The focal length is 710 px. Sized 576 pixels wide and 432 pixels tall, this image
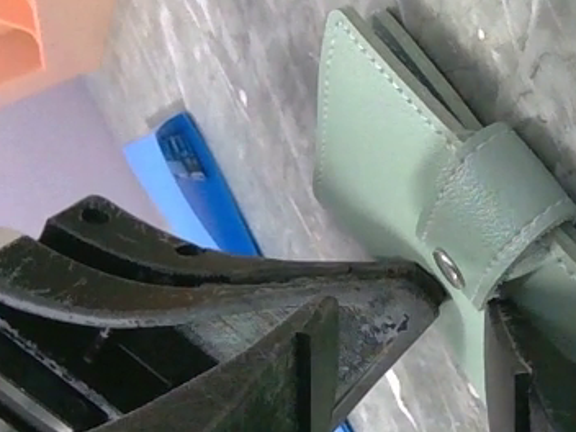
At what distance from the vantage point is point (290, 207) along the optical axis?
0.298 metres

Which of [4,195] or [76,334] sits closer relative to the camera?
[76,334]

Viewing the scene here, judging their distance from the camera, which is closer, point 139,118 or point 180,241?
point 180,241

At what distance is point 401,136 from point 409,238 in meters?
0.031

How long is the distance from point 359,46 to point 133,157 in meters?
0.377

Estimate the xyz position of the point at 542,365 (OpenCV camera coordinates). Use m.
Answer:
(0.036, 0.021, 0.096)

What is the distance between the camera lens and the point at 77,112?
79.9cm

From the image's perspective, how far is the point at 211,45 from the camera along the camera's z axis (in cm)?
28.6

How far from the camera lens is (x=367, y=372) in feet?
0.590

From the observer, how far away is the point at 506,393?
0.099 m

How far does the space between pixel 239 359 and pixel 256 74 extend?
0.526 ft

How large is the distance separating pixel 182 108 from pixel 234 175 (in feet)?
0.194

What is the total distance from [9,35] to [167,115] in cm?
14.8

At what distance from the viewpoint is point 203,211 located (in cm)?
39.4

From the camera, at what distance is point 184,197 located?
393mm

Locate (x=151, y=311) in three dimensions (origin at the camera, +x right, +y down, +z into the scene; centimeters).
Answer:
(-3.4, 2.5, 19.3)

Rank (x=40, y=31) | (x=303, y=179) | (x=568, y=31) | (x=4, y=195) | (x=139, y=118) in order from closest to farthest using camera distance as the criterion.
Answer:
(x=568, y=31) → (x=303, y=179) → (x=40, y=31) → (x=139, y=118) → (x=4, y=195)

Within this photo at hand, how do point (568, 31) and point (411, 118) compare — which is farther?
point (411, 118)

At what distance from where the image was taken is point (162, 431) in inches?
3.28

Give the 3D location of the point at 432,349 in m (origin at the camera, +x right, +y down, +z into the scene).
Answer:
(0.047, 0.043, 0.226)

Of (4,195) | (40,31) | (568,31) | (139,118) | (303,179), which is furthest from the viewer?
(4,195)

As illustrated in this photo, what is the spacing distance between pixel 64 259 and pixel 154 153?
8.21 inches

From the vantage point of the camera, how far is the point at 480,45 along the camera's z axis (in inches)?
4.95
